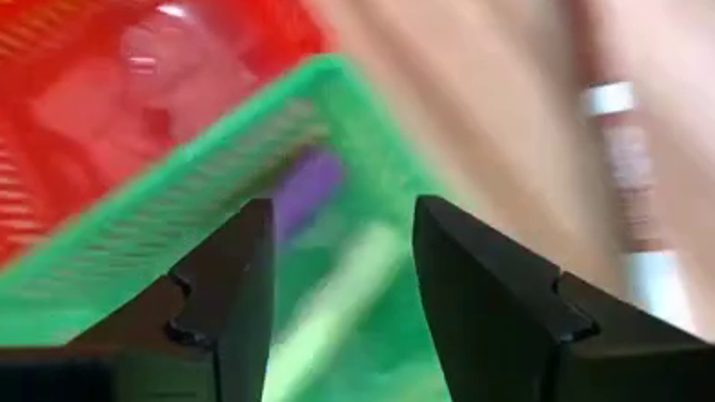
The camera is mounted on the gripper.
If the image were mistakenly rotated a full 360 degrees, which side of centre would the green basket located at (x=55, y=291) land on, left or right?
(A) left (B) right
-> (A)
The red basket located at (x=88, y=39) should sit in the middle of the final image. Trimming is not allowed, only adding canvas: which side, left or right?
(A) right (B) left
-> (B)
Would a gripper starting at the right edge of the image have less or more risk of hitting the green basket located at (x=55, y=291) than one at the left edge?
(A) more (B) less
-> (B)
